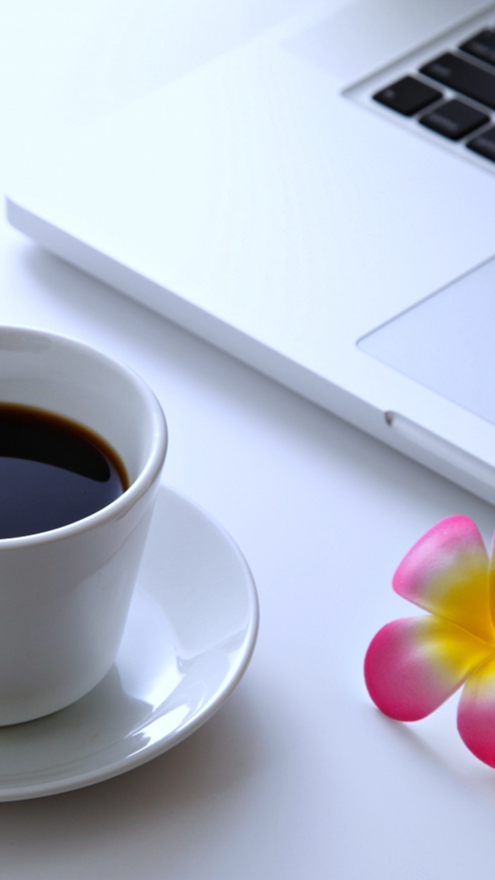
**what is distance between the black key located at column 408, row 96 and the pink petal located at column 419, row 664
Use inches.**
Approx. 8.2 in.

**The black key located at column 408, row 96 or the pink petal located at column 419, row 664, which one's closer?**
The pink petal.

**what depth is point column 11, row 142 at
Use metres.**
Approx. 0.500 m.

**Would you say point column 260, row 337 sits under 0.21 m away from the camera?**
No.

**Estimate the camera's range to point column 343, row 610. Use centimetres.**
Approx. 37.7 cm.

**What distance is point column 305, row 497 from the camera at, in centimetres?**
Approx. 40.1 cm.

